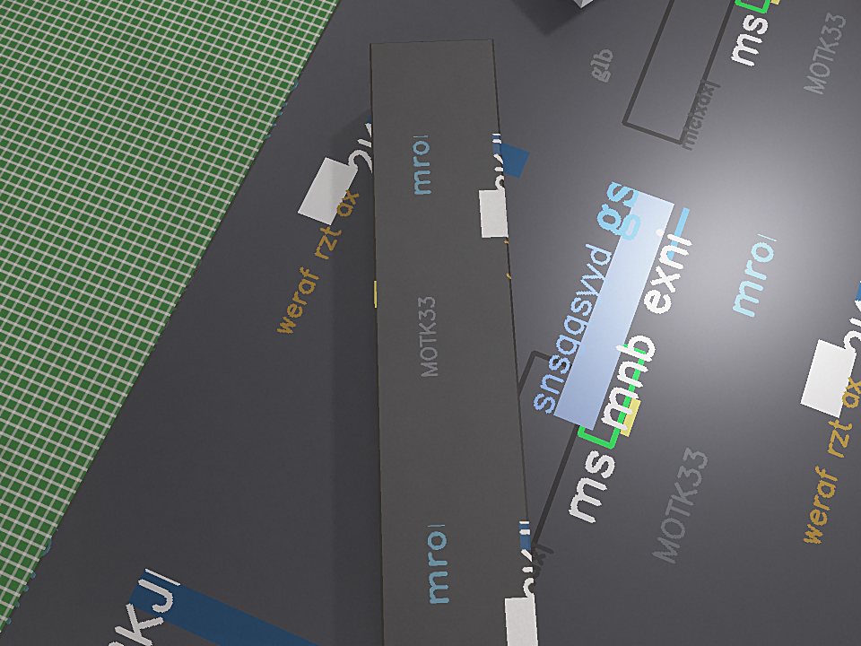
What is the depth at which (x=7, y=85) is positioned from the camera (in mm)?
1279

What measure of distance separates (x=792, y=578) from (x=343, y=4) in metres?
0.287

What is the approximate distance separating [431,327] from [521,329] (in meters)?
0.055

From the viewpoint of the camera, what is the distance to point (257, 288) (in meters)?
0.352

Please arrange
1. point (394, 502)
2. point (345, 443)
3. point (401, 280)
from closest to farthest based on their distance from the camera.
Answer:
point (394, 502)
point (401, 280)
point (345, 443)

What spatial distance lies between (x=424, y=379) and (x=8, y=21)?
4.142ft

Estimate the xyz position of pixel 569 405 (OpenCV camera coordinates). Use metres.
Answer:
(0.051, 0.030, 0.337)

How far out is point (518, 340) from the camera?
0.345 metres

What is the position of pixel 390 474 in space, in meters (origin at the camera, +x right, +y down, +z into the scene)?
(-0.012, 0.047, 0.287)

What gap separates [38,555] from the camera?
1070mm

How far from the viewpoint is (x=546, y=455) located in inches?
13.01

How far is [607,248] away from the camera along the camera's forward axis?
14.06 inches

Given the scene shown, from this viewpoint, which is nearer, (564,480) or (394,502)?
(394,502)

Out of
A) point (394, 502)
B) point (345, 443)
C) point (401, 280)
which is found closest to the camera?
point (394, 502)

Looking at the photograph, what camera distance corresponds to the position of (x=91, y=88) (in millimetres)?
1277

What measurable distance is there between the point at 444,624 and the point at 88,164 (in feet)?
3.650

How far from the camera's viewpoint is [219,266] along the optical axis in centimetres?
35.5

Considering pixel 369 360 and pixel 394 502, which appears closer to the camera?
pixel 394 502

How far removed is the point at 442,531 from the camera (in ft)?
0.924

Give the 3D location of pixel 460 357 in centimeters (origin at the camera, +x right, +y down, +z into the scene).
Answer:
(1.0, 1.1, 30.0)

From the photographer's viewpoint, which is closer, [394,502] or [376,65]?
[394,502]

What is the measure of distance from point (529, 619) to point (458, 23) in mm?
246

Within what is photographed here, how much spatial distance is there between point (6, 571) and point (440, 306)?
950mm
